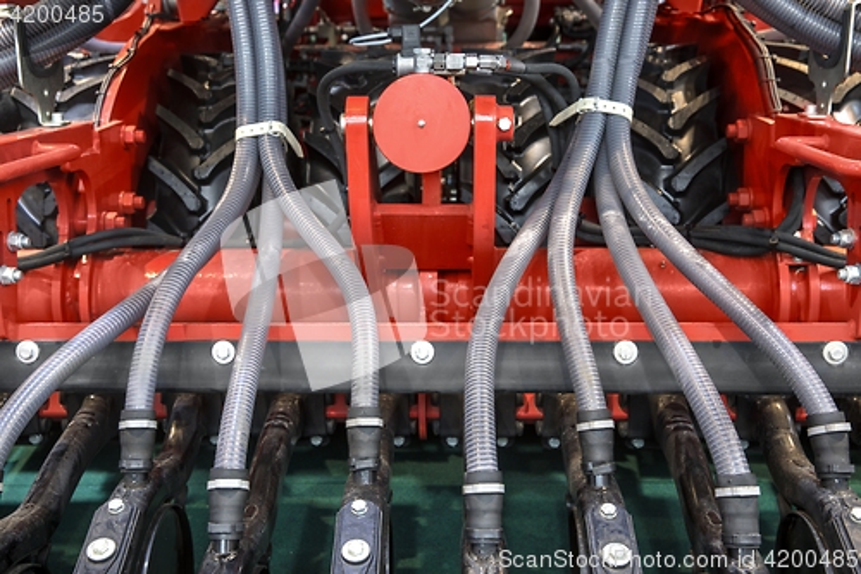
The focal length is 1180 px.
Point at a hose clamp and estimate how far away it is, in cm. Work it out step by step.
Position in the image: (591, 109)
Opposite edges: (550, 121), (631, 107)
Size in pixels = sqrt((631 - 550)^2 + (121 - 107)^2) = 82 px
Physical size ≈ 11.0 cm
Distance = focal length * physical size / size in pixels = 1180 * 11.0 / 82 = 158.3 cm
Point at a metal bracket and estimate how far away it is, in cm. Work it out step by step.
Position in the image: (38, 80)
Opposite edges: (16, 19), (57, 124)
Size in pixels = sqrt((57 - 16)^2 + (124 - 19)^2) = 113 px
Physical size ≈ 15.9 cm
Distance = focal length * physical size / size in pixels = 1180 * 15.9 / 113 = 166.0 cm
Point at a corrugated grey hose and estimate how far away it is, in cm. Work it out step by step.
Position in the image: (699, 264)
Opposite edges: (613, 88), (817, 412)
Size in pixels = sqrt((817 - 613)^2 + (412 - 88)^2) = 383 px
Physical size ≈ 45.9 cm
Distance = focal length * physical size / size in pixels = 1180 * 45.9 / 383 = 141.4 cm
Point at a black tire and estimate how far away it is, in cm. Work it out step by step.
Position in the image: (192, 143)
Opposite edges: (173, 233), (210, 57)
Size in pixels = sqrt((210 - 173)^2 + (233 - 57)^2) = 180 px
Physical size ≈ 29.5 cm
Distance = focal length * physical size / size in pixels = 1180 * 29.5 / 180 = 193.4 cm
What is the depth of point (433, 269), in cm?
164.8
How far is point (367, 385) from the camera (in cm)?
137.0
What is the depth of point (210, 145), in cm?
194.1
